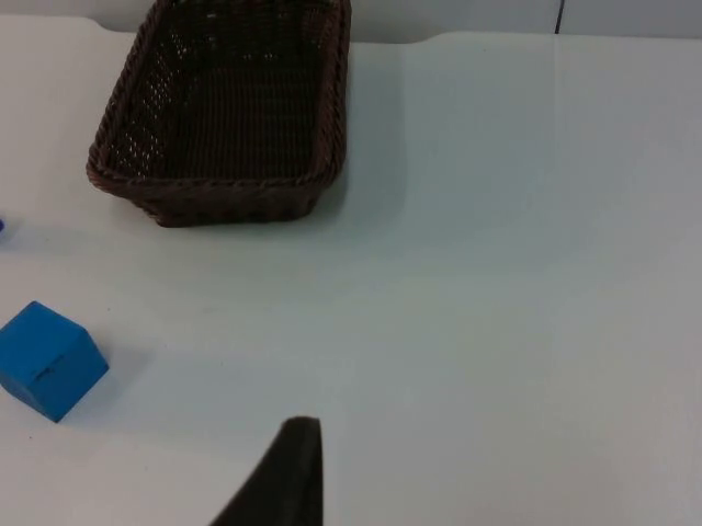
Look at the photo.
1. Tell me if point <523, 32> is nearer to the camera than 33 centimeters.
no
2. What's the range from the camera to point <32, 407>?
44.8 centimeters
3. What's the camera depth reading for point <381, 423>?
43.3 centimeters
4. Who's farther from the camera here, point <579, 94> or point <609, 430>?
point <579, 94>
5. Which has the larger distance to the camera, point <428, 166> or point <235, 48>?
point <235, 48>
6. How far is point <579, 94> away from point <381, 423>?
40.2 centimeters
